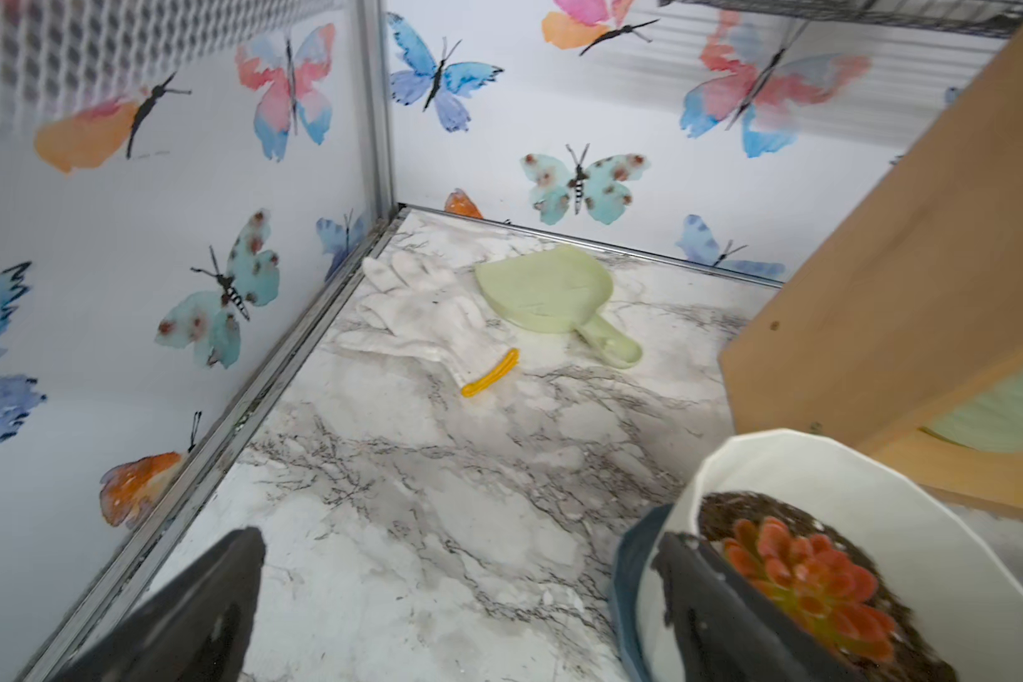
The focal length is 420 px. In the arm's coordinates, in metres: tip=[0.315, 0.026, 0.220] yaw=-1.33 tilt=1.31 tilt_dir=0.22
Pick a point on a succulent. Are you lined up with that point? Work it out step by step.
Succulent: pixel (806, 576)
Spot straight below the gripper: below the picture
Offset right in the picture ≈ 0.162 m
Offset up in the picture ≈ 0.029 m
Picture right, in the arm's axes = (cos(yaw), sin(yaw)) = (cos(-1.33), sin(-1.33)) = (0.238, -0.971)
Picture up, in the arm's axes = (-sin(yaw), cos(yaw)) = (0.971, 0.238)
Move = offset right * picture right + offset up * picture up = 0.162 * (0.238, -0.971) + 0.029 * (0.971, 0.238) = (0.067, -0.150) m
New position = tip + move = (0.315, 0.026) + (0.067, -0.150) = (0.382, -0.124) m
Length of the move = sqrt(0.067^2 + (-0.150)^2) = 0.164 m
Lined up (within 0.02 m)? 0.164 >= 0.02, so no
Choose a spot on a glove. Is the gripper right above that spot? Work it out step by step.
Glove: pixel (422, 312)
Spot straight below the gripper: below the picture
Offset right in the picture ≈ -0.027 m
Offset up in the picture ≈ 0.277 m
Picture right, in the arm's axes = (cos(yaw), sin(yaw)) = (cos(-1.33), sin(-1.33)) = (0.238, -0.971)
Picture up, in the arm's axes = (-sin(yaw), cos(yaw)) = (0.971, 0.238)
Move = offset right * picture right + offset up * picture up = -0.027 * (0.238, -0.971) + 0.277 * (0.971, 0.238) = (0.263, 0.092) m
New position = tip + move = (0.315, 0.026) + (0.263, 0.092) = (0.578, 0.118) m
Length of the move = sqrt(0.263^2 + 0.092^2) = 0.279 m
Lined up (within 0.02 m)? 0.279 >= 0.02, so no
